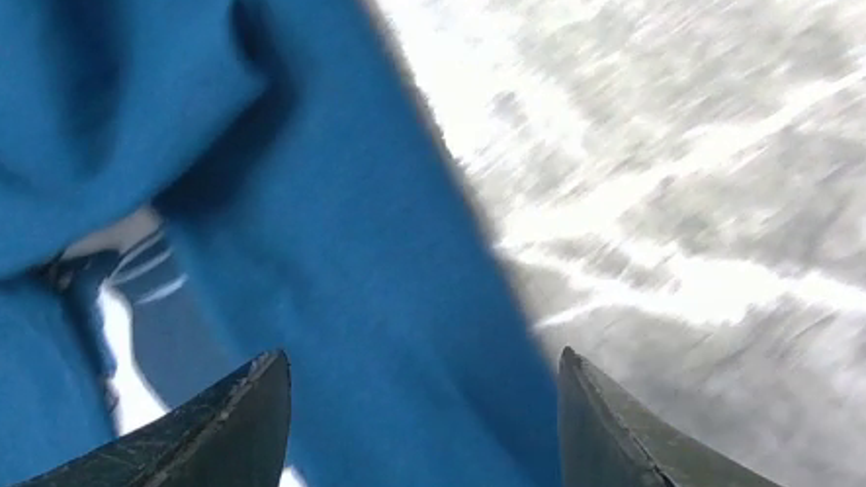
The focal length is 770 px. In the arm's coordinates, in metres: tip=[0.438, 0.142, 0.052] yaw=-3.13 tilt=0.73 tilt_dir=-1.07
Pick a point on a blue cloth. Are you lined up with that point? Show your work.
Blue cloth: at (83, 14)
Where the gripper would land if it went straight down: (482, 323)
Offset right in the image ≈ -0.099 m
Offset up in the image ≈ 0.071 m
Image right, in the arm's axes = (cos(yaw), sin(yaw)) = (cos(-3.13), sin(-3.13)) = (-1.000, -0.012)
Image up, in the arm's axes = (-sin(yaw), cos(yaw)) = (0.012, -1.000)
Move = offset right * image right + offset up * image up = -0.099 * (-1.000, -0.012) + 0.071 * (0.012, -1.000) = (0.100, -0.070) m
New position = tip + move = (0.438, 0.142) + (0.100, -0.070) = (0.538, 0.072) m
Distance to move = sqrt(0.100^2 + (-0.070)^2) = 0.122 m
Lined up (within 0.02 m)? 0.122 >= 0.02, so no
